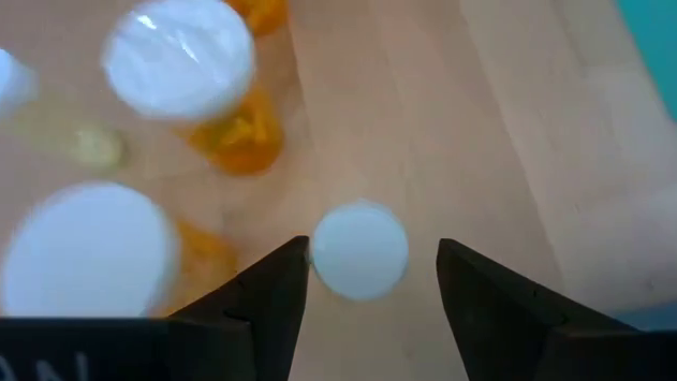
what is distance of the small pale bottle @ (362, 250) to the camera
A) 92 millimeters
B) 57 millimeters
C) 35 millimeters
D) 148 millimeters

A

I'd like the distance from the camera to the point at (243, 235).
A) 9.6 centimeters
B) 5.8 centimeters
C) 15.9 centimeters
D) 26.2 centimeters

C

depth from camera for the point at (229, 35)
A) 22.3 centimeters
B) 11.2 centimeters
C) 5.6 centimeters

B

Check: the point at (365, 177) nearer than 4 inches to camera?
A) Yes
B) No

B

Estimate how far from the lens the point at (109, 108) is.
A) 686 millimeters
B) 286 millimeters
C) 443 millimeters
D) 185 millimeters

D

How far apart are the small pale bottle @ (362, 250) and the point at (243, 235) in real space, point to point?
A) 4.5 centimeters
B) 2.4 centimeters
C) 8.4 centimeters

C

